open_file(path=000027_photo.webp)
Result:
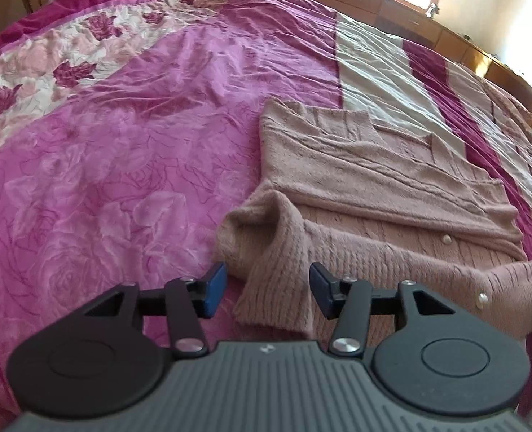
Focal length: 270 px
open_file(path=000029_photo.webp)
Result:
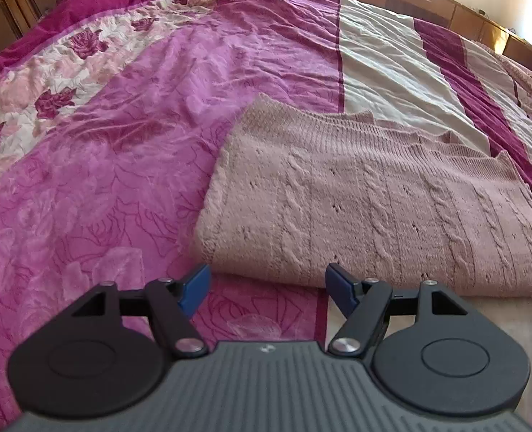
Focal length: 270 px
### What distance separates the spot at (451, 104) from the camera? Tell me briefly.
Roughly 42.8 centimetres from the viewpoint.

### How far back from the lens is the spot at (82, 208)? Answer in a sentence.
The spot at (82, 208) sits about 22.4 centimetres away.

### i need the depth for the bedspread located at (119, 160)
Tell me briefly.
26.9 centimetres from the camera.

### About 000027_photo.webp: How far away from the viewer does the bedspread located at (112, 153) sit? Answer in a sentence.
That's 25.1 centimetres.

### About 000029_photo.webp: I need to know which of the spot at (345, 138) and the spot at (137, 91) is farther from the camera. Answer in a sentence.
The spot at (137, 91) is further.

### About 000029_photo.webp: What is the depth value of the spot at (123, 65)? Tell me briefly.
Somewhere near 41.9 centimetres.

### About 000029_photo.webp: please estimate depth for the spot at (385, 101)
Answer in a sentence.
Its depth is about 39.8 centimetres.

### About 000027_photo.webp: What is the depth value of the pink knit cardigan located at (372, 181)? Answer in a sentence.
I'd say 28.6 centimetres.

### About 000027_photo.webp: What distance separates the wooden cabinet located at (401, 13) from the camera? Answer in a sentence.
It's roughly 159.5 centimetres from the lens.

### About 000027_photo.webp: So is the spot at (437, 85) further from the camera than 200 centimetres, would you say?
Nope.

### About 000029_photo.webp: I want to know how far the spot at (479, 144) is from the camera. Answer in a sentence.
The spot at (479, 144) sits about 35.2 centimetres away.

